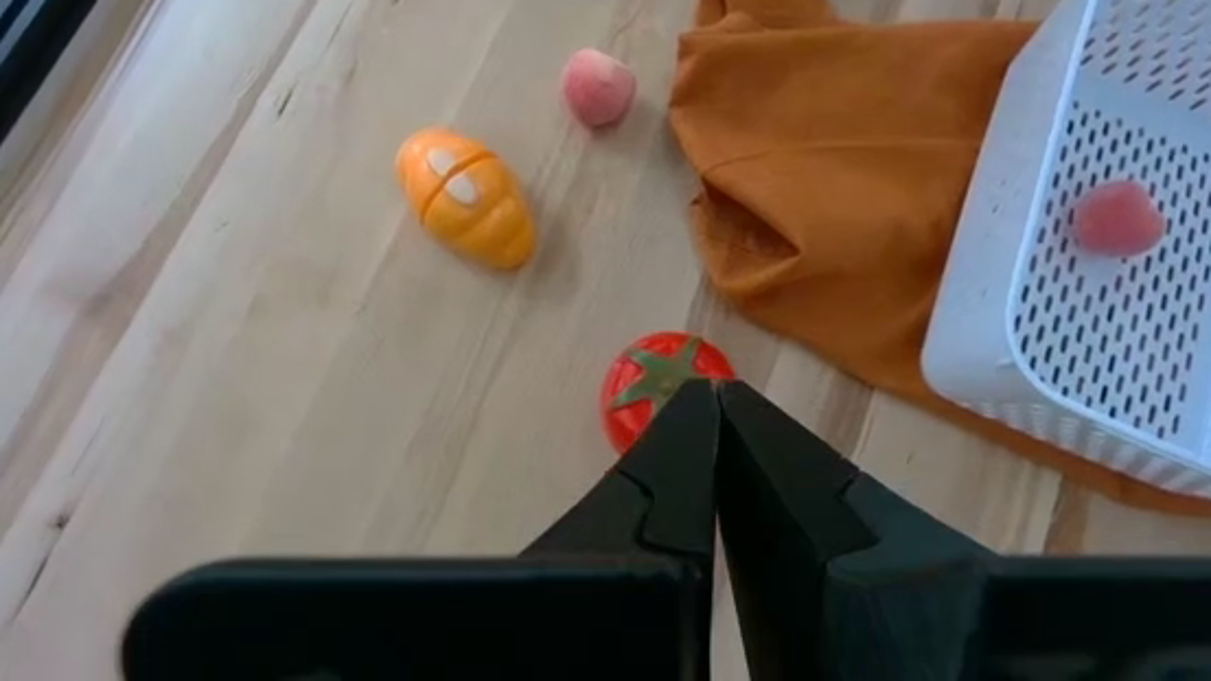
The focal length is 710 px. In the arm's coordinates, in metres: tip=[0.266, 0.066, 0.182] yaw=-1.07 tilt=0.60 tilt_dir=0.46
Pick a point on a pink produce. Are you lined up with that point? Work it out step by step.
Pink produce: pixel (1122, 224)
Going straight down, the gripper lands at: (677, 455)
Error right in the image ≈ 0.186 m
Error up in the image ≈ 0.091 m
Image right, in the arm's axes = (cos(yaw), sin(yaw)) = (cos(-1.07), sin(-1.07)) = (0.480, -0.877)
Image up, in the arm's axes = (-sin(yaw), cos(yaw)) = (0.877, 0.480)
Move = error right × image right + error up × image up = 0.186 × (0.480, -0.877) + 0.091 × (0.877, 0.480) = (0.169, -0.119) m
New position = tip + move = (0.266, 0.066) + (0.169, -0.119) = (0.435, -0.053) m
Distance to move = √(0.169² + (-0.119)²) = 0.207 m
Lined up (within 0.02 m)? 0.207 ≥ 0.02, so no
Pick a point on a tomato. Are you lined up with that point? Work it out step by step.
Tomato: pixel (669, 355)
Going straight down, the gripper lands at: (677, 455)
Error right in the image ≈ -0.005 m
Error up in the image ≈ 0.035 m
Image right, in the arm's axes = (cos(yaw), sin(yaw)) = (cos(-1.07), sin(-1.07)) = (0.480, -0.877)
Image up, in the arm's axes = (-sin(yaw), cos(yaw)) = (0.877, 0.480)
Move = error right × image right + error up × image up = -0.005 × (0.480, -0.877) + 0.035 × (0.877, 0.480) = (0.028, 0.021) m
New position = tip + move = (0.266, 0.066) + (0.028, 0.021) = (0.294, 0.087) m
Distance to move = √(0.028² + 0.021²) = 0.035 m
Lined up (within 0.02 m)? 0.035 ≥ 0.02, so no
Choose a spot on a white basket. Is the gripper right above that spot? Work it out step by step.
White basket: pixel (1166, 360)
Going straight down, the gripper lands at: (677, 455)
Error right in the image ≈ 0.215 m
Error up in the image ≈ 0.039 m
Image right, in the arm's axes = (cos(yaw), sin(yaw)) = (cos(-1.07), sin(-1.07)) = (0.480, -0.877)
Image up, in the arm's axes = (-sin(yaw), cos(yaw)) = (0.877, 0.480)
Move = error right × image right + error up × image up = 0.215 × (0.480, -0.877) + 0.039 × (0.877, 0.480) = (0.137, -0.170) m
New position = tip + move = (0.266, 0.066) + (0.137, -0.170) = (0.403, -0.104) m
Distance to move = √(0.137² + (-0.170)²) = 0.218 m
Lined up (within 0.02 m)? 0.218 ≥ 0.02, so no
